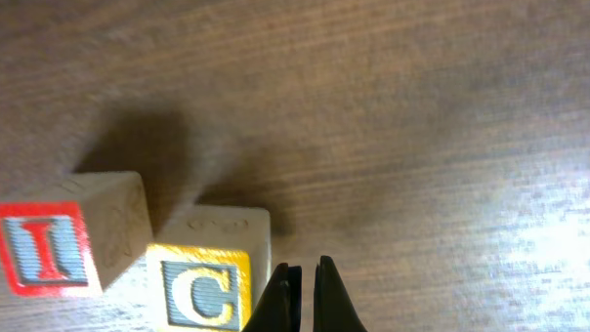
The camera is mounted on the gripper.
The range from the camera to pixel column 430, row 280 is 0.11 m.
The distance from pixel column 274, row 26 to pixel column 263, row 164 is 0.04 m.
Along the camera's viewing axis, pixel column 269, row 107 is 0.10 m out.
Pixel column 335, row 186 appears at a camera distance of 0.11 m.
